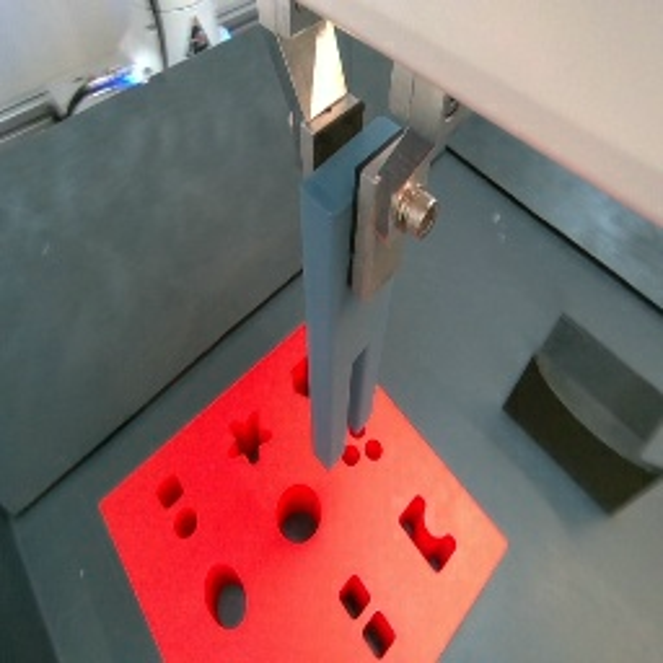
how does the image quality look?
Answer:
it's a bit soft and low-res, but the scene is well lit.
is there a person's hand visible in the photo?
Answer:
no, there isn't
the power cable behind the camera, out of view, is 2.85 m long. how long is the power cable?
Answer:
2.85 m
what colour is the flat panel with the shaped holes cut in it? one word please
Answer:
red
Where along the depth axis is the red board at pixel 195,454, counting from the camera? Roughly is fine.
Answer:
I'd estimate 0.34 m.
